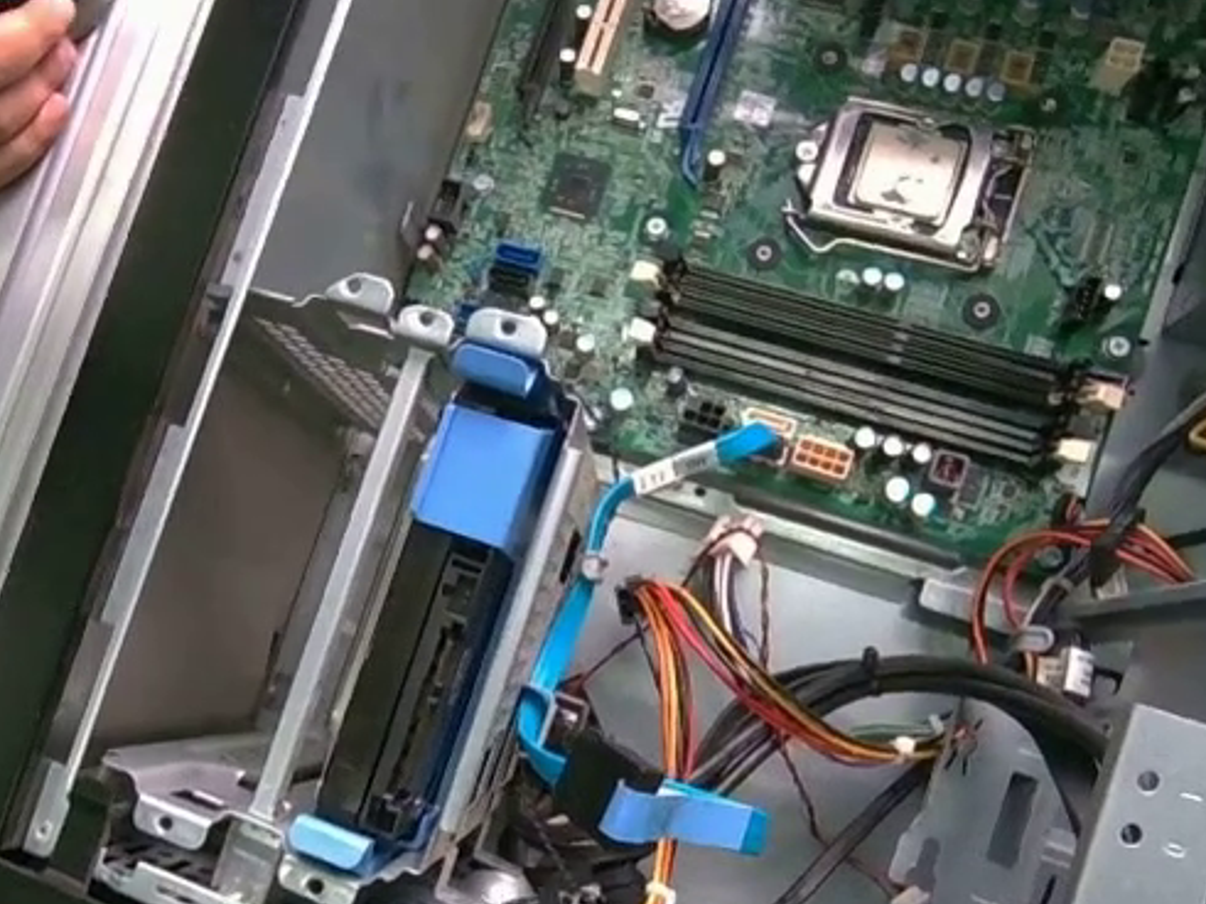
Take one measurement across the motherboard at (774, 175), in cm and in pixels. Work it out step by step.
Real span ≈ 24.9 cm
Edge pixels: (483, 84), (1162, 297)
Span in the image = √((1162 − 483)² + (297 − 84)²) = 712 px
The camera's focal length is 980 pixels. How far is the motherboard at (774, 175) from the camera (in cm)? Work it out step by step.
Depth = focal length × real span / span in the image = 980 × 24.9 / 712 = 34.3 cm
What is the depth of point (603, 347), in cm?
34.8
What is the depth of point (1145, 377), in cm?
32.6
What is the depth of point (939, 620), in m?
0.33
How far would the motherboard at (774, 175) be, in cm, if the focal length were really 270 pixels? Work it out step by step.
Depth = focal length × real span / span in the image = 270 × 24.9 / 712 = 9.4 cm
